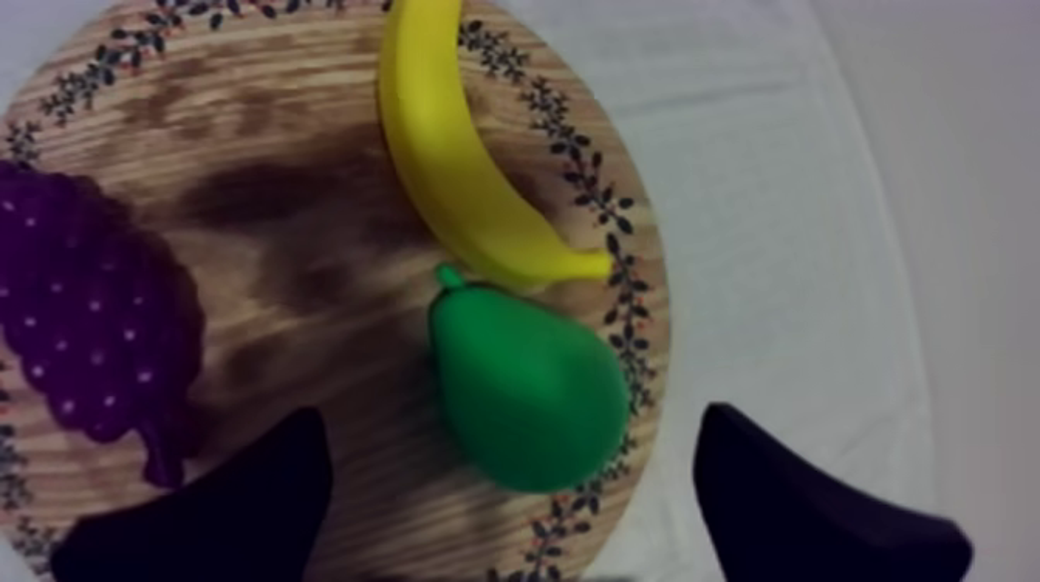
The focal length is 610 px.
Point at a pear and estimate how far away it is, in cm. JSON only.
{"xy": [528, 370], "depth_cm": 18.1}
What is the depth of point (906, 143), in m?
0.329
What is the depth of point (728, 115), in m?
0.292
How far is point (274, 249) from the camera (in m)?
0.208
